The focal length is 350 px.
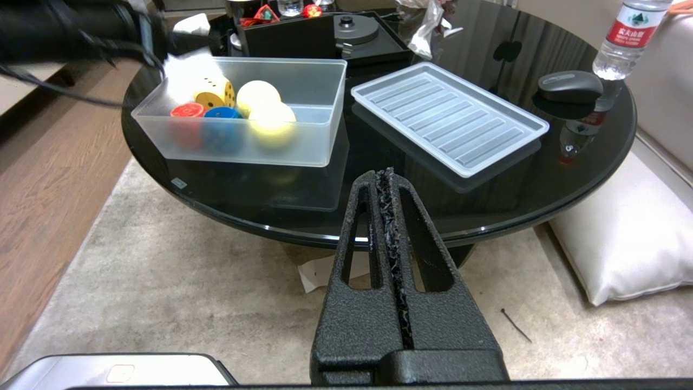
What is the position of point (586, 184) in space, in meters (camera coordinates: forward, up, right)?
(0.439, 0.010, 0.298)

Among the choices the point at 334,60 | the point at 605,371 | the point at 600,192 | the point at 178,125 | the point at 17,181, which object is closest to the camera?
the point at 178,125

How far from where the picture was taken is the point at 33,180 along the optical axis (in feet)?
3.549

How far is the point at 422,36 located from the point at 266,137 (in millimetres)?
418

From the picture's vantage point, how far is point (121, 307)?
770 mm

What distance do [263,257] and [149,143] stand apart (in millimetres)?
414

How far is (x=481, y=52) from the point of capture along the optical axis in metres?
0.688

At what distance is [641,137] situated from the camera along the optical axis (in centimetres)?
91.4

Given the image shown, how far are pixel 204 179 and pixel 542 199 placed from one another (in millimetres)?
426

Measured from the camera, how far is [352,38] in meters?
0.700

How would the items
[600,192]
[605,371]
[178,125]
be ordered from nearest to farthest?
[178,125] < [605,371] < [600,192]

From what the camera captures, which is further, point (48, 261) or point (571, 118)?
point (48, 261)

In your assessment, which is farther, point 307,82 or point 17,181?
point 17,181

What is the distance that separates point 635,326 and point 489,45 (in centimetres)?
64.1

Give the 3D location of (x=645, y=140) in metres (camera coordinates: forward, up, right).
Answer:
(0.907, 0.135, 0.769)

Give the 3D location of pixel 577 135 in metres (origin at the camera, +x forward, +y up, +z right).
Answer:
(0.506, 0.082, 0.330)

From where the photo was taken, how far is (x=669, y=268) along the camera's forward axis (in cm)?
68.8

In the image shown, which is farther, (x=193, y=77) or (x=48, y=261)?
(x=48, y=261)

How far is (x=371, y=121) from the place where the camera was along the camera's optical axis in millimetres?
544

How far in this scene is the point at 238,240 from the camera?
893 millimetres

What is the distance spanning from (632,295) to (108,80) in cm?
196.2

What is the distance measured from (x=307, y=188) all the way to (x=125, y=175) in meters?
0.899

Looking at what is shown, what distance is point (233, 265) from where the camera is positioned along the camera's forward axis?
0.839m
